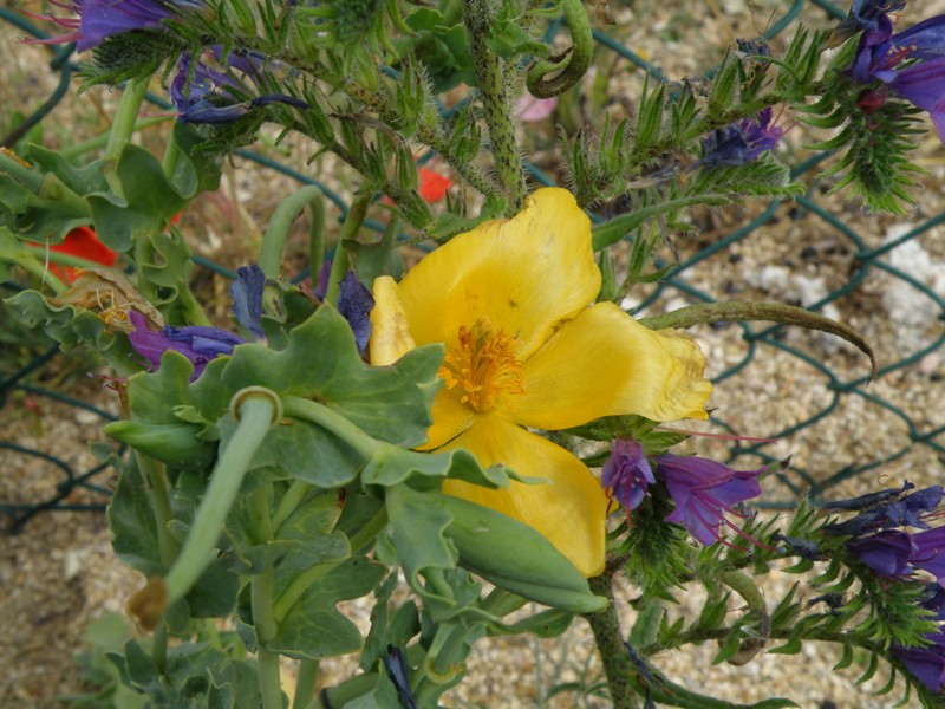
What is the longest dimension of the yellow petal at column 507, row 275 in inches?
Along its longest axis, the yellow petal at column 507, row 275 measures 1.8 inches.
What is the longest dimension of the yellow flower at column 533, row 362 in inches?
Along its longest axis, the yellow flower at column 533, row 362 measures 2.7 inches.
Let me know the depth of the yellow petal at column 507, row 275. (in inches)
Relative to the camera, the yellow petal at column 507, row 275 sits at a depth of 11.8 inches.
